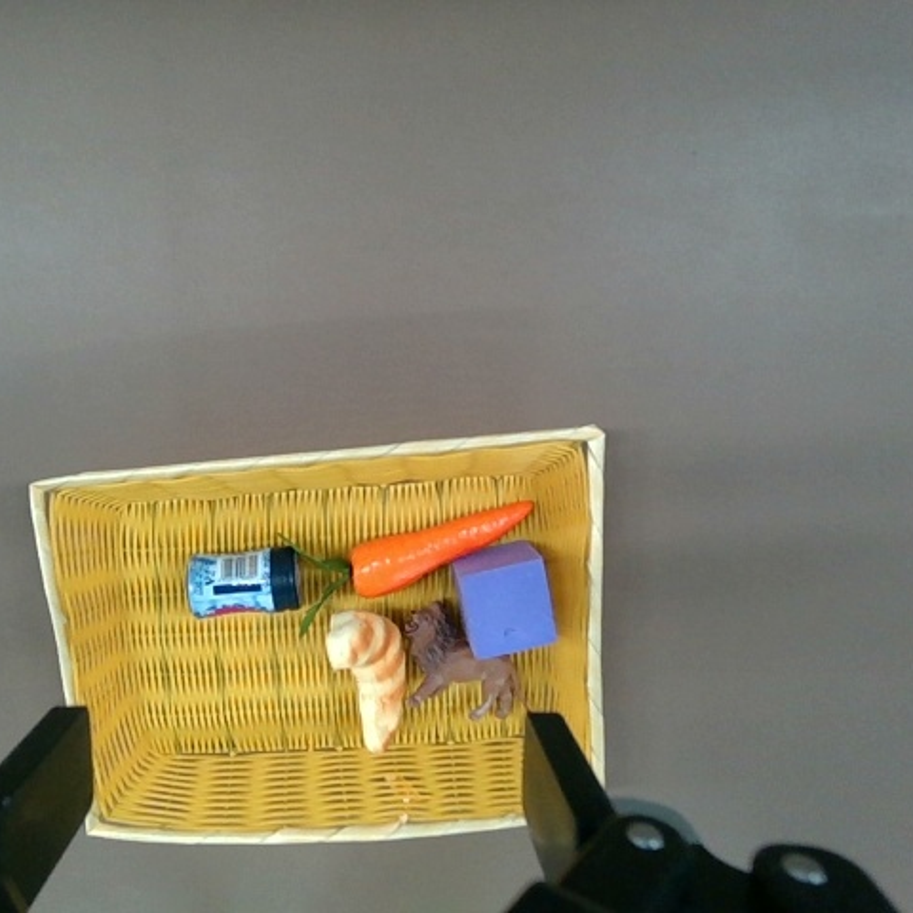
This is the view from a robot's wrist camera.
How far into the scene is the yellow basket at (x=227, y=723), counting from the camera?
58.9 centimeters.
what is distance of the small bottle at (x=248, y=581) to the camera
52.2 centimeters.
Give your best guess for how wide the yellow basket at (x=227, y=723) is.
38.2 centimeters.
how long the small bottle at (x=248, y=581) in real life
7.7 centimeters.
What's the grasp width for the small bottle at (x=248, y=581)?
4.0 centimeters.
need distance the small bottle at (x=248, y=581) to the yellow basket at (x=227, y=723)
14.6 centimeters.
